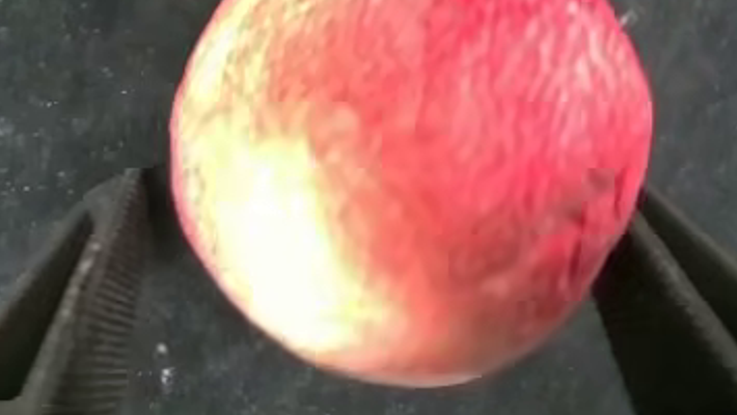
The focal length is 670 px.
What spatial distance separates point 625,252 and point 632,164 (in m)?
0.02

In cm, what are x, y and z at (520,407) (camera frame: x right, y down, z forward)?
(3.8, 5.1, 17.4)

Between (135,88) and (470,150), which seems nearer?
(470,150)

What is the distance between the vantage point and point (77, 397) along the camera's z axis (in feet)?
0.26

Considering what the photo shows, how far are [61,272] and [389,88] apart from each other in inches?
2.11

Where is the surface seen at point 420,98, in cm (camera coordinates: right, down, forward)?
(0.5, -1.1, 7.1)

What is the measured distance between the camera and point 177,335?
0.431ft

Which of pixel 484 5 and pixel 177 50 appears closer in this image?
pixel 484 5

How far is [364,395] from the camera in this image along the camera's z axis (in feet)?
0.50

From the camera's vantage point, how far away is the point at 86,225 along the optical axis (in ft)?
0.33

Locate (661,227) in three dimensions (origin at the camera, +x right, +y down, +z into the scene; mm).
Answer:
(42, 3, 101)

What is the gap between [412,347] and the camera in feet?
0.26

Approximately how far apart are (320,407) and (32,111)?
0.283 ft

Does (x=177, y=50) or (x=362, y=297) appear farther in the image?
(x=177, y=50)

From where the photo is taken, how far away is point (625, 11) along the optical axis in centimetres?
16.2

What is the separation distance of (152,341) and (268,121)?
7.2cm

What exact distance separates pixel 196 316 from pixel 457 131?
8.1 cm

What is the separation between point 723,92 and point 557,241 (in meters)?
0.13

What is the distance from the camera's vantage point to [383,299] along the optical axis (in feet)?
0.25

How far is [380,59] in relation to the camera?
0.07 m

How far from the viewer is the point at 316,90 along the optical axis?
73mm
